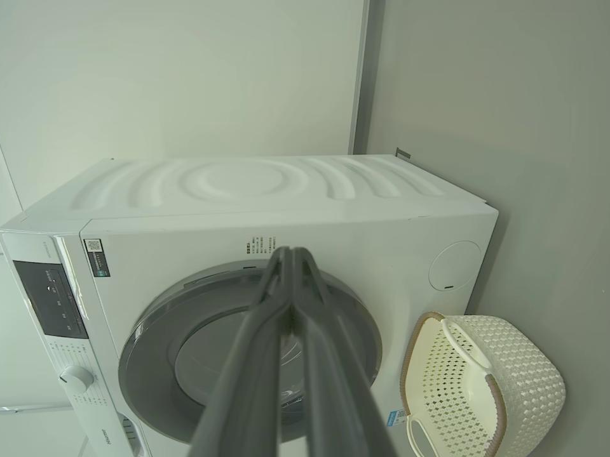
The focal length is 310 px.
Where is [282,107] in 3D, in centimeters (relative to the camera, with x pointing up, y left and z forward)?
(35.5, 6.7, 92.0)

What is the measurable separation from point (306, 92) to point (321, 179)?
18.37 inches

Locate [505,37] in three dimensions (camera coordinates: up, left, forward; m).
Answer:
(0.320, -0.335, 0.538)

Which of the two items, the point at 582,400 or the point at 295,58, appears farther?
the point at 295,58

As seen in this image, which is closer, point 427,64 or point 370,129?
point 427,64

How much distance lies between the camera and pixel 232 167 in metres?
0.581

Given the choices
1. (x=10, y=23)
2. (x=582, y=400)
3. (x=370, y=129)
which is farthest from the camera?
(x=370, y=129)

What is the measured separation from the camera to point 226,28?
790 millimetres

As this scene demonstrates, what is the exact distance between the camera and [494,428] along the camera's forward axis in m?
0.569

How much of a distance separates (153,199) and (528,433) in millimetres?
607

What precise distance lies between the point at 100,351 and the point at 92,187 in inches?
10.02

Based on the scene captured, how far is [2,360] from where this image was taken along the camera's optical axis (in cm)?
104.4

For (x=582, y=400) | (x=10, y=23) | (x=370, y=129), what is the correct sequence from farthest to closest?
(x=370, y=129) → (x=10, y=23) → (x=582, y=400)

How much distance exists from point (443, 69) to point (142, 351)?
0.791 m

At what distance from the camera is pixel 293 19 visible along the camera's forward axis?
823mm

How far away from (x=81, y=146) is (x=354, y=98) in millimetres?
803

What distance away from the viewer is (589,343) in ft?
1.381

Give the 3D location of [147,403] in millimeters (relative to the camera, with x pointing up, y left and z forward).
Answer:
(-275, 247, 471)

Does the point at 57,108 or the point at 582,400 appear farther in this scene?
the point at 57,108

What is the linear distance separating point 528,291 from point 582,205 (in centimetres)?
15.2

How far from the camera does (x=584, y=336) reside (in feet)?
1.399

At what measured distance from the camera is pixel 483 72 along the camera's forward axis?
589mm

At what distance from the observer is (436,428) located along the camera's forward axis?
1.975ft
